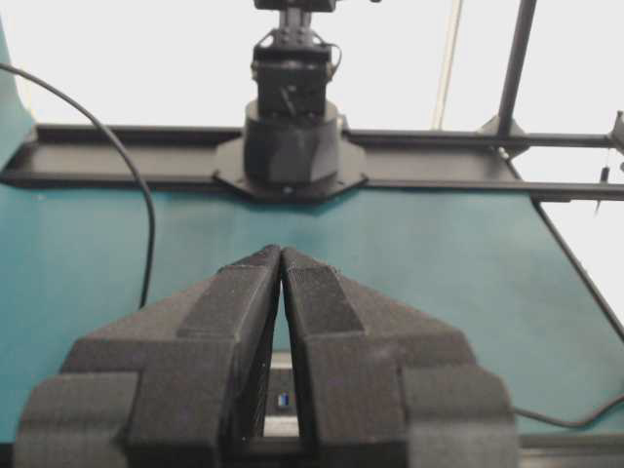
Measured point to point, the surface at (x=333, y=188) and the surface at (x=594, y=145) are 17.1 inches apart.
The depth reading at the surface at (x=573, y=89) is 42.3 inches.
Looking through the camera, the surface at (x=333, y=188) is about 29.1 inches away.
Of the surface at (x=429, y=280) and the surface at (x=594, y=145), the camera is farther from the surface at (x=594, y=145).
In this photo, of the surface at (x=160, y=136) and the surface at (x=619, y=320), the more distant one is the surface at (x=160, y=136).
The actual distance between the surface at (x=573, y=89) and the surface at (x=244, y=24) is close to 23.2 inches.
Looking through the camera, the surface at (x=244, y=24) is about 43.5 inches away.
